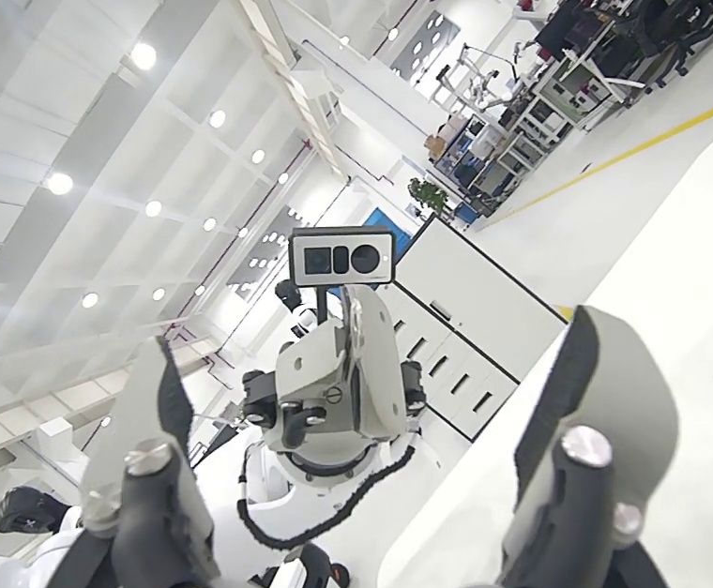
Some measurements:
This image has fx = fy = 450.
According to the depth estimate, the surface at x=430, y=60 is six hundred twelve centimetres from the camera.
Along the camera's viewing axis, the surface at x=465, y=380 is two hundred twenty centimetres out.
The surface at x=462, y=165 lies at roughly five hundred seventy centimetres from the camera.
